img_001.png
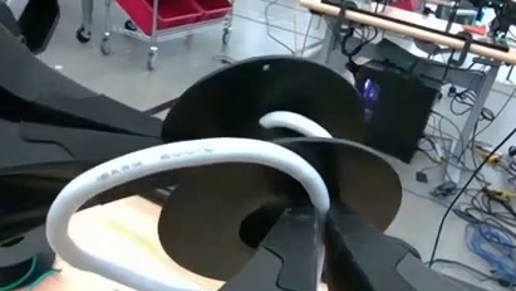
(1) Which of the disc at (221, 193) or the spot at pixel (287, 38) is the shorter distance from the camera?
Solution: the disc at (221, 193)
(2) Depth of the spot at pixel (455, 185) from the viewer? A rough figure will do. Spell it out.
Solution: two hundred sixteen centimetres
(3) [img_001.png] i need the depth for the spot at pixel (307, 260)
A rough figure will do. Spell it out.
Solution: seven centimetres
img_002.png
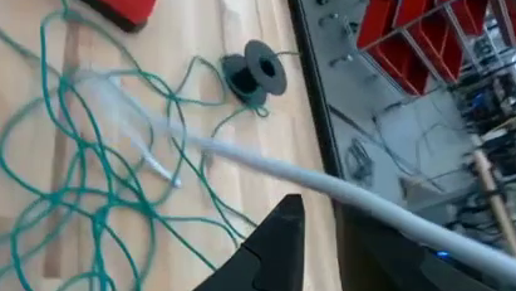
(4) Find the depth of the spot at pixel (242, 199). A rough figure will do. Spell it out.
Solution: thirty-nine centimetres
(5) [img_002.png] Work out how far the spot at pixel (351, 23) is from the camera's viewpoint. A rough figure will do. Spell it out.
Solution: three hundred forty-nine centimetres
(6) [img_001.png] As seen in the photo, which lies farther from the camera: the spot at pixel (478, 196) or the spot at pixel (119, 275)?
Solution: the spot at pixel (478, 196)
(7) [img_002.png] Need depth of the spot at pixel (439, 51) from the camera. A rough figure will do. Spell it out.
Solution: three hundred twenty-two centimetres
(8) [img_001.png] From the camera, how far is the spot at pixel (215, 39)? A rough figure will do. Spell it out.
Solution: four hundred centimetres
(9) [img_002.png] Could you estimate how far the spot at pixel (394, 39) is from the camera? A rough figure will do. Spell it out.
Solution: three hundred thirteen centimetres
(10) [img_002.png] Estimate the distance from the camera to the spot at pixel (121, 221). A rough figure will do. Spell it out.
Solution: twenty-eight centimetres
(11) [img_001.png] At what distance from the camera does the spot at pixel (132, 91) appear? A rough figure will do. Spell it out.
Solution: two hundred sixty-four centimetres
